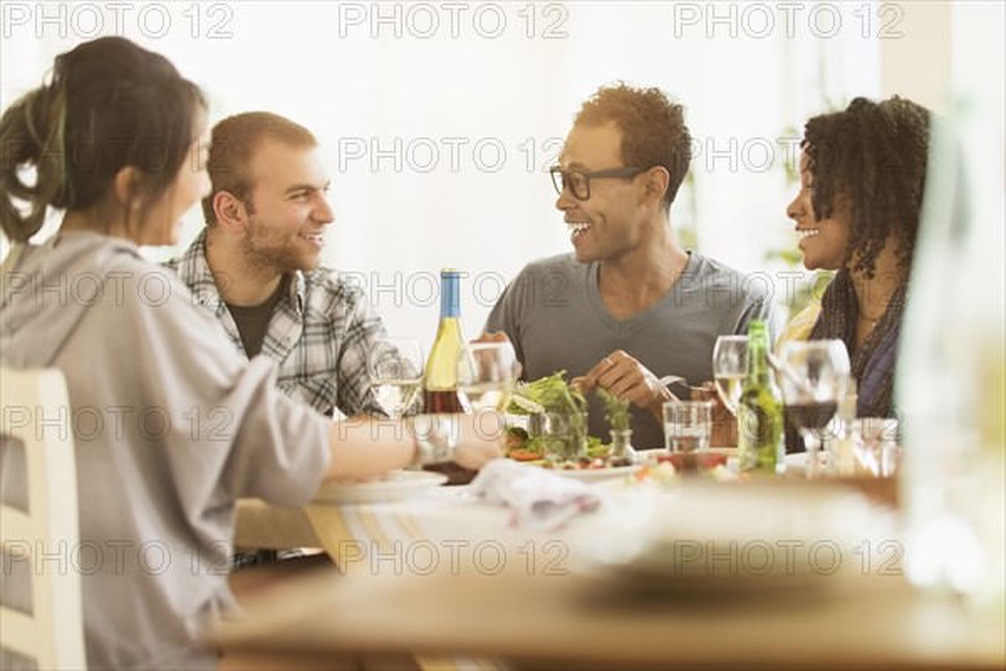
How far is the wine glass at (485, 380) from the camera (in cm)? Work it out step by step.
Opposite edges: (488, 341), (488, 410)
Physical size ≈ 10.4 cm
Size in the image = 410 - 341 = 69 px
Focal length ≈ 1390 px
Depth = focal length · physical size / size in the image = 1390 · 10.4 / 69 = 209.5 cm
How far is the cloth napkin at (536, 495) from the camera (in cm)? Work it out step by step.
Opposite edges: (478, 473), (598, 508)
Physical size ≈ 14.5 cm
Size in the image = √((598 - 478)² + (508 - 473)²) = 125 px
Depth = focal length · physical size / size in the image = 1390 · 14.5 / 125 = 161.2 cm
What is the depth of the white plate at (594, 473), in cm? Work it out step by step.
Opposite edges: (551, 471), (640, 467)
Physical size ≈ 12.7 cm
Size in the image = √((640 - 551)² + (471 - 467)²) = 89 px
Depth = focal length · physical size / size in the image = 1390 · 12.7 / 89 = 198.3 cm
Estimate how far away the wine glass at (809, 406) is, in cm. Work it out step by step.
Opposite edges: (811, 341), (811, 474)
Physical size ≈ 18.1 cm
Size in the image = 474 - 341 = 133 px
Depth = focal length · physical size / size in the image = 1390 · 18.1 / 133 = 189.2 cm
